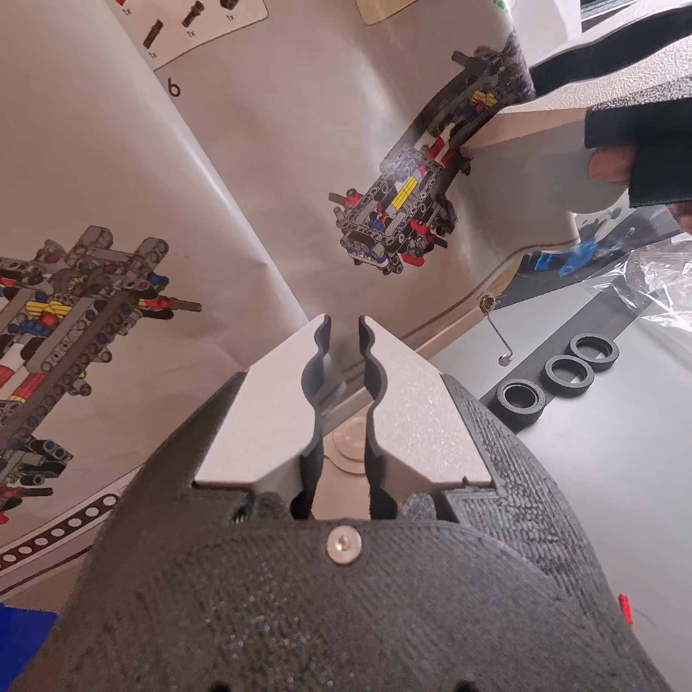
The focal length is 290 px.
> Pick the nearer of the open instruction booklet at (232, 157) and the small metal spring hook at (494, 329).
the open instruction booklet
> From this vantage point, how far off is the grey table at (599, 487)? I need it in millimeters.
about 243 millimetres
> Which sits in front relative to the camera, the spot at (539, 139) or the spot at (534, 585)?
the spot at (534, 585)
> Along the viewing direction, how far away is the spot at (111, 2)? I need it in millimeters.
about 99 millimetres
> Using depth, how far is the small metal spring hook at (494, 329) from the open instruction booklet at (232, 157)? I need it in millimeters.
about 344 millimetres
